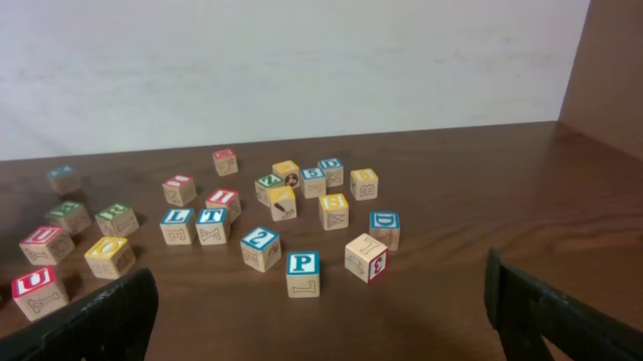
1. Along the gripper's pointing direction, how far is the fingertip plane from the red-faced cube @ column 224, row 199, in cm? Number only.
27.9
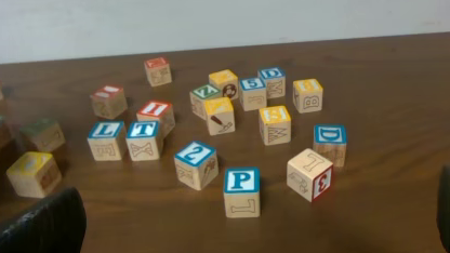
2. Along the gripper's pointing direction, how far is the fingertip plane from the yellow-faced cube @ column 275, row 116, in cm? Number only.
26.5
